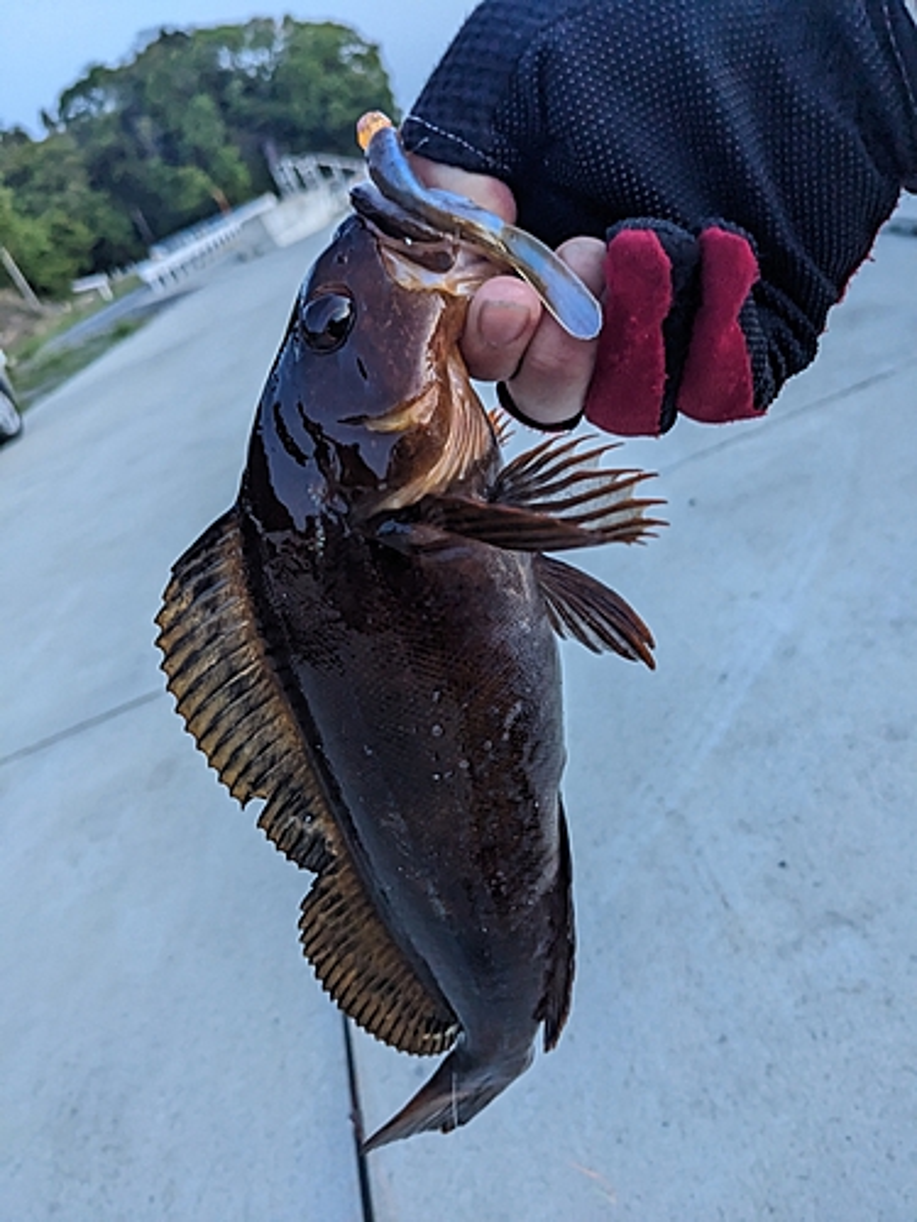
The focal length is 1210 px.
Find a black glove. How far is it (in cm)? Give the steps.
Position in the image: (678, 331)
Endpoints: (663, 431), (688, 233)
Size in the image = √((688 - 663)² + (431 - 233)²) = 200 px
True size ≈ 5.0 cm
Distance = focal length · true size / size in the image = 1210 · 5.0 / 200 = 30.2 cm
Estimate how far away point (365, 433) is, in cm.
29.4
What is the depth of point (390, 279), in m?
0.288
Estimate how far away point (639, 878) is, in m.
0.452
